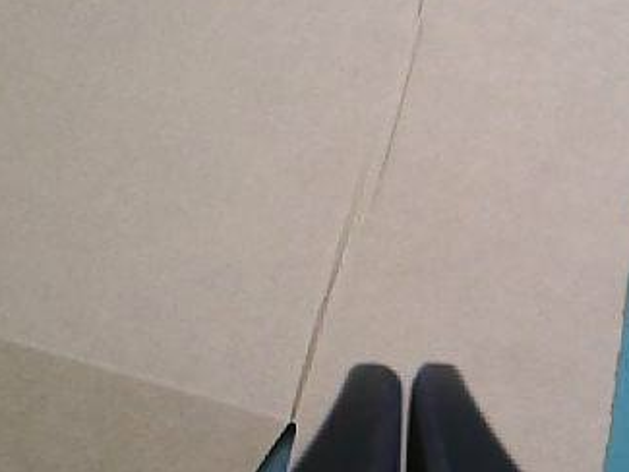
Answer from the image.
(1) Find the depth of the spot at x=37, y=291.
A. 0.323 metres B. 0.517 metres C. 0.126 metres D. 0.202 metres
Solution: A.
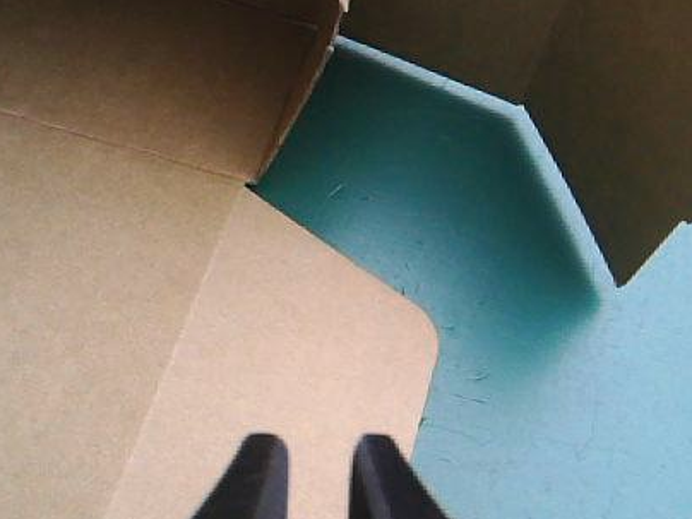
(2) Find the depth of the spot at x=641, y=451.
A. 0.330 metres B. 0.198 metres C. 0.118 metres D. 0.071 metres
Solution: A.
